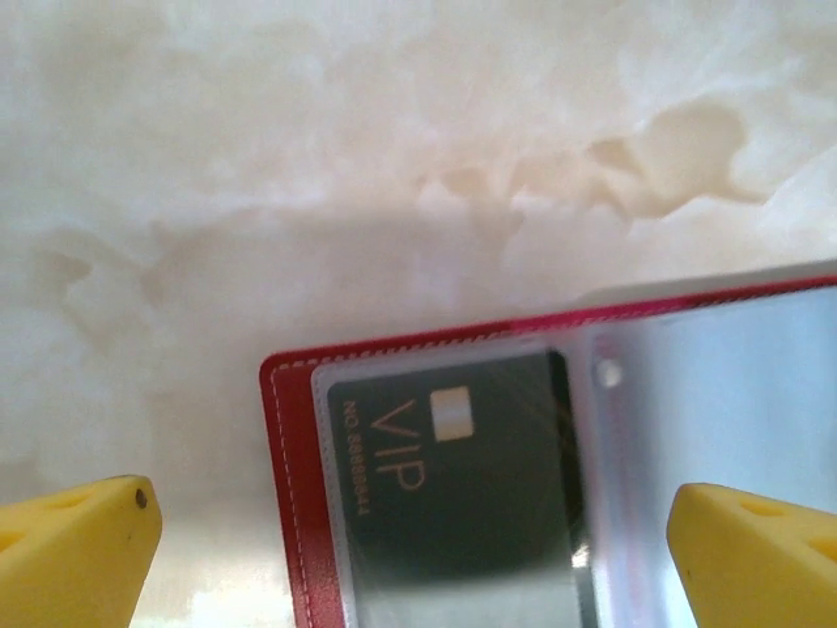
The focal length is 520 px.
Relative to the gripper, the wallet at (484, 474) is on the right.
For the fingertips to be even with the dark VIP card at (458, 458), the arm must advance 0.021 m.
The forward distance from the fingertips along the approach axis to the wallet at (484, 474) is 0.020 m.
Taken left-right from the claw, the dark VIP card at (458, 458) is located 0.010 m to the right.
